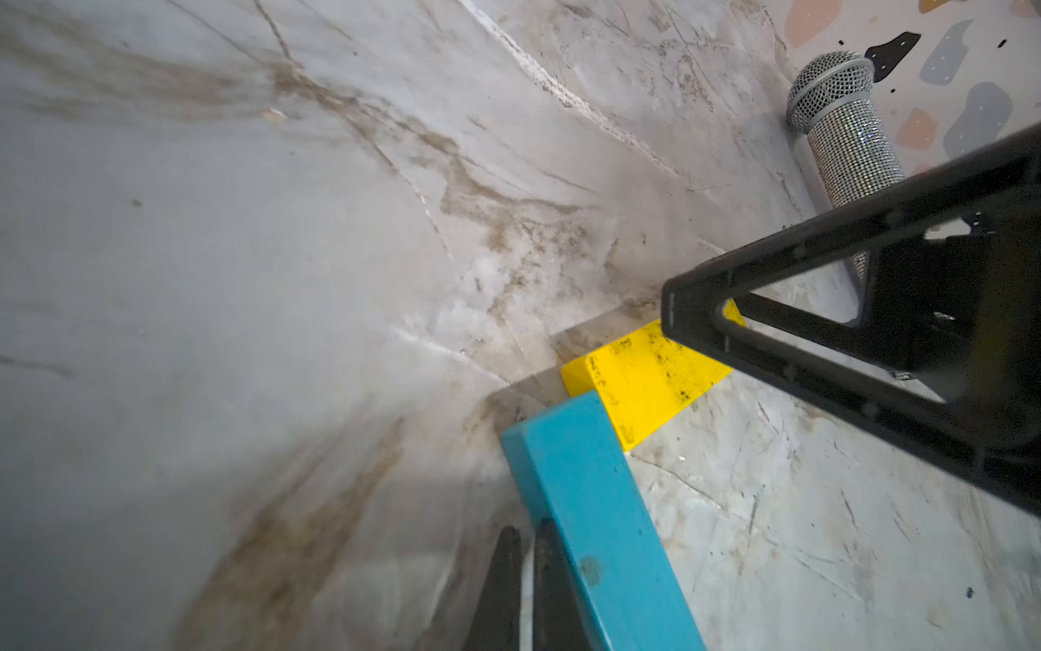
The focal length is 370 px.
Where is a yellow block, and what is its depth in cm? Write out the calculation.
Location: (648, 376)
Endpoints: (618, 340), (675, 414)
Size in the image = √((675 − 618)² + (414 − 340)²) = 93 px
True size ≈ 2.9 cm
Distance = focal length × true size ÷ size in the image = 370 × 2.9 ÷ 93 = 11.5 cm
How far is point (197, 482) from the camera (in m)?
0.07
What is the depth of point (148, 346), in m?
0.07
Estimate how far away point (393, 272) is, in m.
0.10
